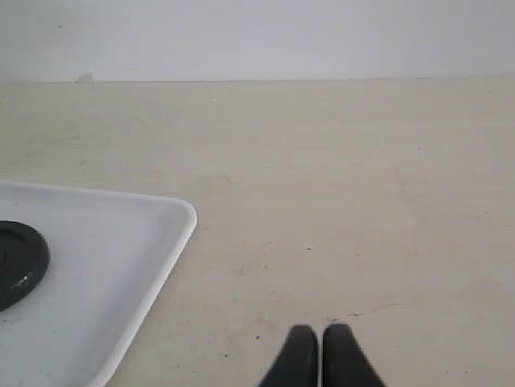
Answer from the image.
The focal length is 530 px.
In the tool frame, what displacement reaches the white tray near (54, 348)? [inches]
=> left 6.3, down 4.4 and forward 6.8
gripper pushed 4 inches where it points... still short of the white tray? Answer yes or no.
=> yes
